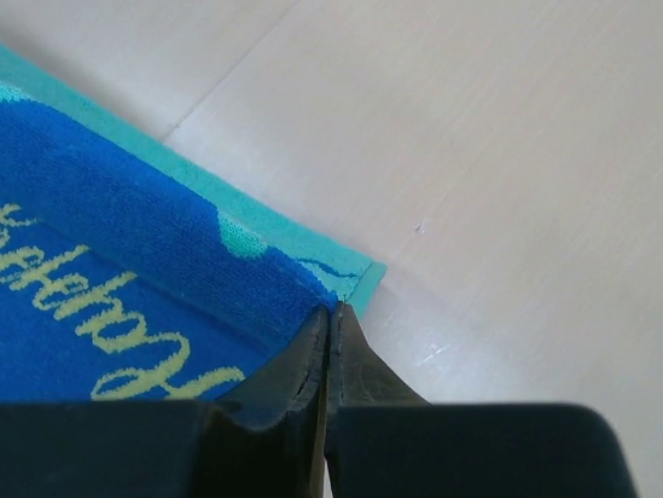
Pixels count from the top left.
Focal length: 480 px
whether point (x=528, y=345) is farther from the viewer than point (x=411, y=423)
1: Yes
2: No
1: Yes
whether point (x=158, y=40) is farther from the viewer than point (x=7, y=399)
1: Yes
2: No
1: Yes
Does point (x=416, y=162) sit beyond the 510 mm mark from the camera?
1: Yes
2: No
2: No
In this picture, how far from the camera is point (x=656, y=174)?
1: 57 mm
2: 163 mm
3: 277 mm
4: 97 mm
3: 277 mm
Based on this photo, what's the distance between point (x=656, y=174) and point (x=528, y=345)?
1: 87 mm
2: 133 mm
2: 133 mm
Compute the depth of point (x=600, y=215) in camera coordinates.
1: 796 mm
2: 462 mm
3: 269 mm
3: 269 mm
Distance of point (x=416, y=162) relative to point (x=158, y=40)?
1: 158 mm
2: 300 mm
1: 158 mm
